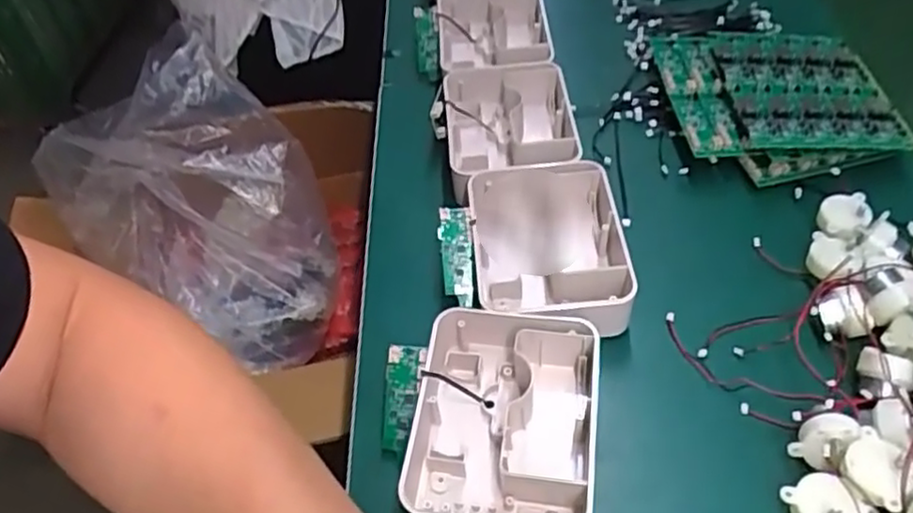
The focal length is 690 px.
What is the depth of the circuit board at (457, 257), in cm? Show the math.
Endpoints: (454, 207), (459, 306)
True size ≈ 6.8 cm
Apparent size = sqrt((459 - 454)^2 + (306 - 207)^2) = 99 px
Depth = focal length * true size / apparent size = 690 * 6.8 / 99 = 47.4 cm
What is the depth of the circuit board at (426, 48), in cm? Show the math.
Endpoints: (425, 7), (430, 81)
True size ≈ 6.9 cm
Apparent size = sqrt((430 - 425)^2 + (81 - 7)^2) = 74 px
Depth = focal length * true size / apparent size = 690 * 6.9 / 74 = 64.3 cm
